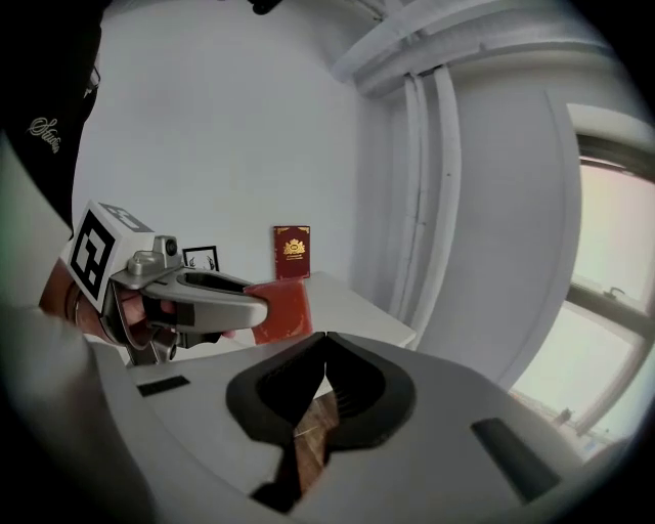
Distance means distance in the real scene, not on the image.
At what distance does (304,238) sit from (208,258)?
469 millimetres

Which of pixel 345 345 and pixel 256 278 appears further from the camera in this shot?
pixel 256 278

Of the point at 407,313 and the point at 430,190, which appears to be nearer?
the point at 430,190

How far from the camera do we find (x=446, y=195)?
1.896 feet

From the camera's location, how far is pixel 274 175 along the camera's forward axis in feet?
2.20

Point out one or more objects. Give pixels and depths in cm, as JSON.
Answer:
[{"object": "meat", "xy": [280, 310], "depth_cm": 12.5}]

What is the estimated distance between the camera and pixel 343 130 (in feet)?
2.52

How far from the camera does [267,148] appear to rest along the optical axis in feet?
2.03

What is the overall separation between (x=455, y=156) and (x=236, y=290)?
91.9 cm

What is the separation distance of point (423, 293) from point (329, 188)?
76.5 cm

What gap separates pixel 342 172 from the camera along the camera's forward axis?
0.84 meters

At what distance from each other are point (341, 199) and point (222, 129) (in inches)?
27.93

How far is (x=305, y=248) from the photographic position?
2.584 ft

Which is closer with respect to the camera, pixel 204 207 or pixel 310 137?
pixel 204 207

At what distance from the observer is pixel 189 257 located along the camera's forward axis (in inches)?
21.89

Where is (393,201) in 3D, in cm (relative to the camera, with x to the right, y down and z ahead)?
(48.2, -41.0, 104.1)

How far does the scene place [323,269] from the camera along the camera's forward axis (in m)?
0.93

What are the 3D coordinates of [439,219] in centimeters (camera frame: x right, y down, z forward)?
(53.2, -17.9, 62.9)
